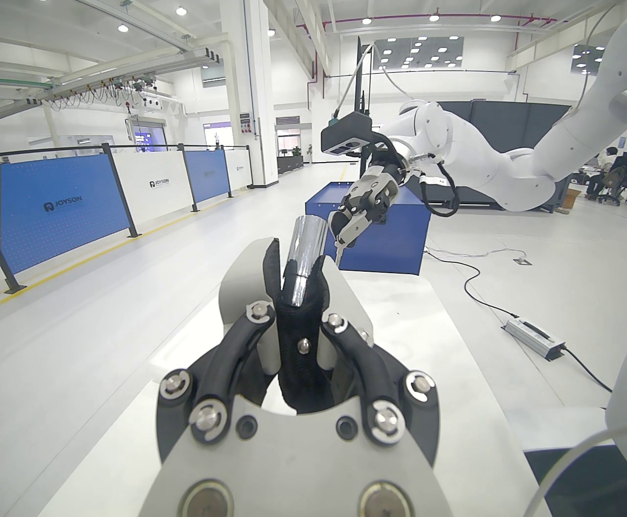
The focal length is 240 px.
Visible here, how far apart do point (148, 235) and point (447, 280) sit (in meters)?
3.673

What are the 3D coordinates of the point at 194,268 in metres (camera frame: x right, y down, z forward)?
(-1.011, 0.049, 2.228)

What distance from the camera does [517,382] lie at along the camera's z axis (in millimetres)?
1014

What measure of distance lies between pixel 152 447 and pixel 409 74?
8.855m

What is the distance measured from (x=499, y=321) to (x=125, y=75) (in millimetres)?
7991

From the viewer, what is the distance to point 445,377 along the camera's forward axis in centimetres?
40.6

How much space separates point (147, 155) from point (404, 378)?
4275 mm

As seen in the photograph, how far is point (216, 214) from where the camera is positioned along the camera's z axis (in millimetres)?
4213

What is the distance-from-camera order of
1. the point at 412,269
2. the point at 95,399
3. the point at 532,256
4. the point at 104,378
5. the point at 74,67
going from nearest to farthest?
the point at 412,269, the point at 95,399, the point at 104,378, the point at 532,256, the point at 74,67

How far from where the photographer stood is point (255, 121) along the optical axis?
17.769 feet

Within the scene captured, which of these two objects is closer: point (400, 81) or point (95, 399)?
point (95, 399)

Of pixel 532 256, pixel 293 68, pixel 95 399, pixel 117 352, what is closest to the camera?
pixel 95 399

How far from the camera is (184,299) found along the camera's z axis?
1759 mm

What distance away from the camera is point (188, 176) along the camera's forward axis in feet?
13.823

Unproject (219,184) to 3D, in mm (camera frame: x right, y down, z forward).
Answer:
(-1786, -1736, 5173)

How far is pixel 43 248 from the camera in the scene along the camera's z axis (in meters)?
2.169

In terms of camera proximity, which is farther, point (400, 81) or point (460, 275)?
point (400, 81)

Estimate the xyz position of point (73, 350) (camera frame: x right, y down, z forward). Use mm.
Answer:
(-1333, 516, 1289)

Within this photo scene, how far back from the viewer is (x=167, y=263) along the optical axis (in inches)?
92.73

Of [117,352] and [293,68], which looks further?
[293,68]

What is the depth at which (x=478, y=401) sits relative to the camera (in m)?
0.358

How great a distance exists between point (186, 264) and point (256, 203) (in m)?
2.822

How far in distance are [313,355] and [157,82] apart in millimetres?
8963
